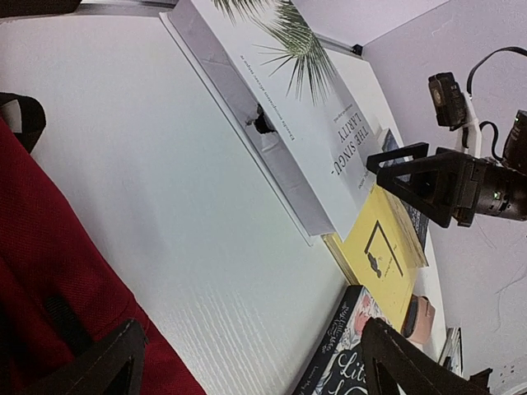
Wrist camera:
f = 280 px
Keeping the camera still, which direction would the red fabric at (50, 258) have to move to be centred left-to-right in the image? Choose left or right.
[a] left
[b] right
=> b
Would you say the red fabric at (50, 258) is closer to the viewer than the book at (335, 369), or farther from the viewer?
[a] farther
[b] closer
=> b
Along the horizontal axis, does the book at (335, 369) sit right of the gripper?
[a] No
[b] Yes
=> b
